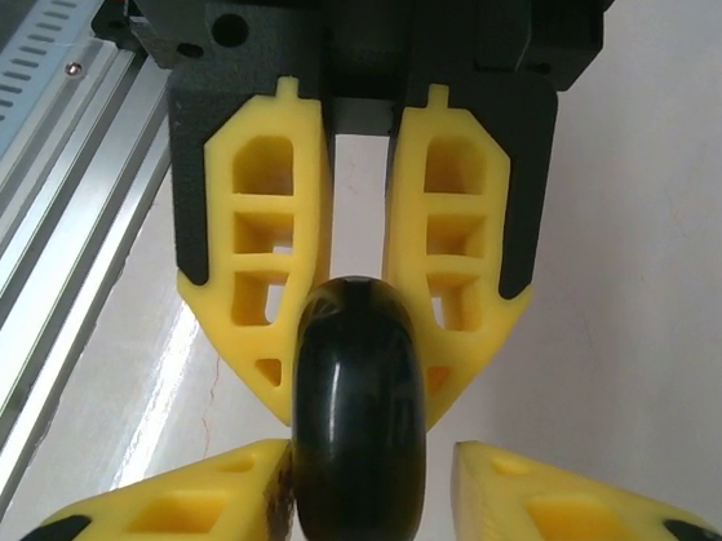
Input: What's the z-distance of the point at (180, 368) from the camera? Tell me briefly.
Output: It's about 25 centimeters away.
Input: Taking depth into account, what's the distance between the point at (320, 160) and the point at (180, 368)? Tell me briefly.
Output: 19 centimeters or so.
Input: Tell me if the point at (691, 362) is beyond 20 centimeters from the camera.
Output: Yes.
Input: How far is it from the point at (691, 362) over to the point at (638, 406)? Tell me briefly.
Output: Approximately 4 centimeters.
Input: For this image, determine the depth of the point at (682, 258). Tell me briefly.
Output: Somewhere near 29 centimeters.
